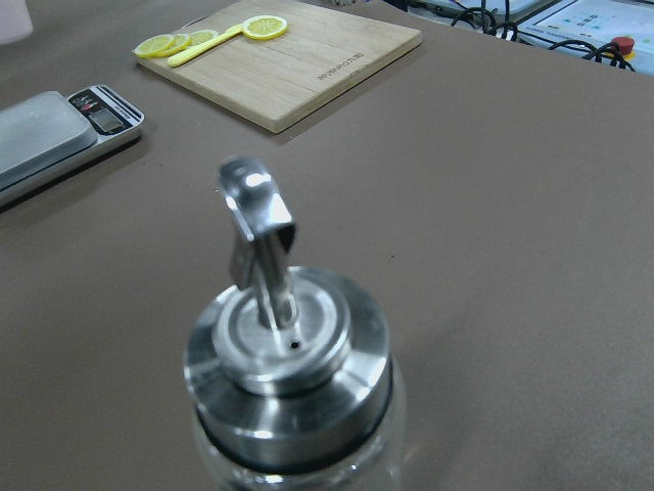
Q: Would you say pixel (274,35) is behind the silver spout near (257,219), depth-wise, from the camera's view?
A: yes
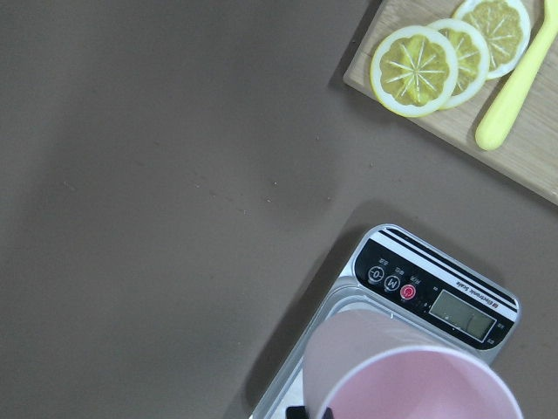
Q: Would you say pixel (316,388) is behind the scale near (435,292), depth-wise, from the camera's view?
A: no
